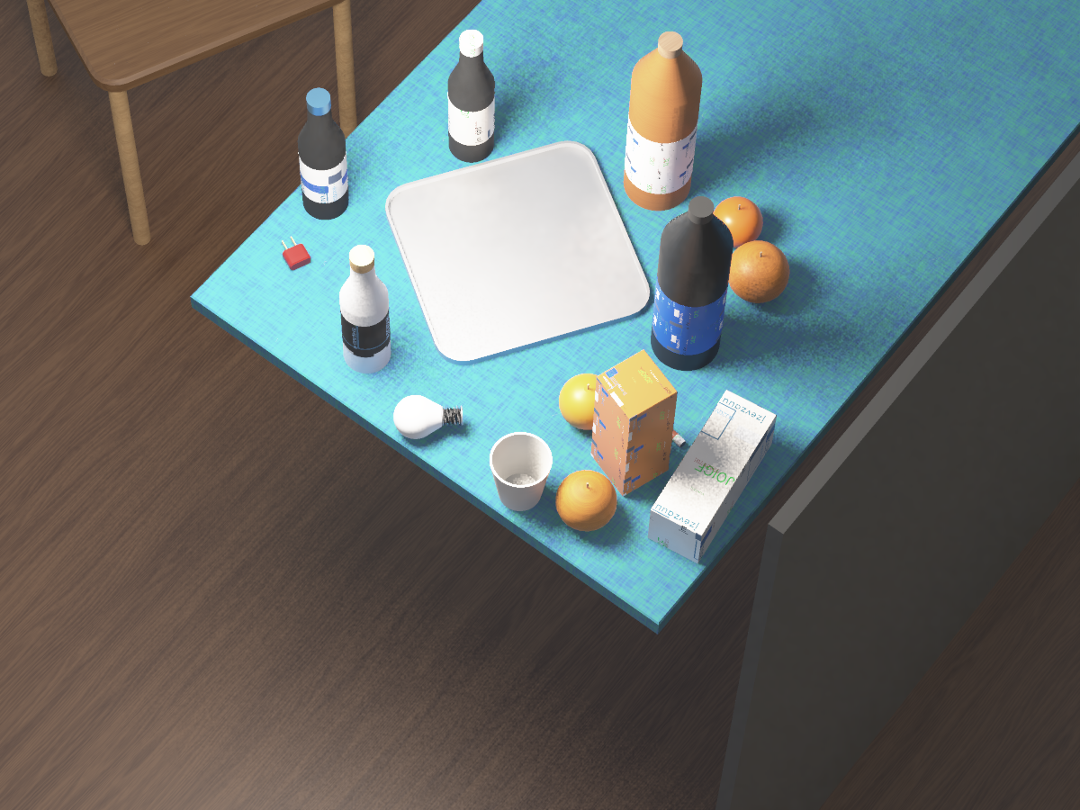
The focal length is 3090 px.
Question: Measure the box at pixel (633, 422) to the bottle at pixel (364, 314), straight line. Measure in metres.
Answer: approx. 0.37 m

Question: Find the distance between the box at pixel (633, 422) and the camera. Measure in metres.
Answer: approx. 3.65 m

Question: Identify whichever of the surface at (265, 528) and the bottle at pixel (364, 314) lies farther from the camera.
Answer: the surface at (265, 528)

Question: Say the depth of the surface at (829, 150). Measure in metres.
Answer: approx. 4.07 m

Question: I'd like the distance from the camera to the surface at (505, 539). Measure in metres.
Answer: approx. 4.82 m

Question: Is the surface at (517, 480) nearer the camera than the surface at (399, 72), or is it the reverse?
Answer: the surface at (517, 480)

